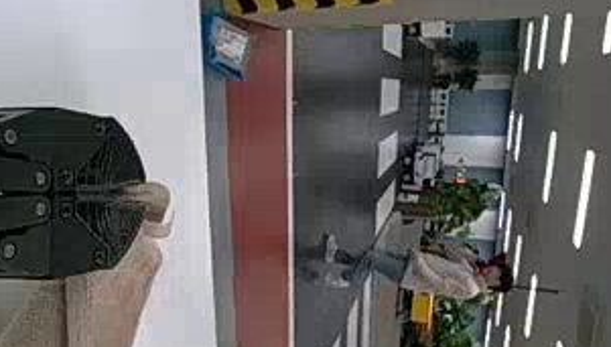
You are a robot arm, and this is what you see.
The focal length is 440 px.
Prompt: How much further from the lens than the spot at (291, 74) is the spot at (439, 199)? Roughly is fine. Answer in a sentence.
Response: Compared with the spot at (291, 74), the spot at (439, 199) is farther from the lens by 6.0 meters.

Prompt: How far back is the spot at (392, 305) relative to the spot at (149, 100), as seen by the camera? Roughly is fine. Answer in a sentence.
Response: Seen from the camera, the spot at (392, 305) lies further off than the spot at (149, 100) by about 8.4 meters.

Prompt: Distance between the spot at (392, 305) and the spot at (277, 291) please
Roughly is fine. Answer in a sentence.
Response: The Euclidean distance from the spot at (392, 305) to the spot at (277, 291) measures 6.3 meters.

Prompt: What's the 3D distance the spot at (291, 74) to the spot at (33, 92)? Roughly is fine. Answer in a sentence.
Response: The estimated distance from the spot at (33, 92) to the spot at (291, 74) is 2.9 meters.

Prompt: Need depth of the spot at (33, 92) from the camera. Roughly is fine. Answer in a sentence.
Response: The distance from the camera to the spot at (33, 92) is 0.3 meters.

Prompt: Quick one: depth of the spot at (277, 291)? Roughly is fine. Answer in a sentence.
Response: From the viewpoint of this photo, the spot at (277, 291) is 3.2 meters away.

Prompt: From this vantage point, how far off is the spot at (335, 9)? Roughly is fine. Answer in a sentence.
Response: The camera is separated from the spot at (335, 9) by 2.1 meters.

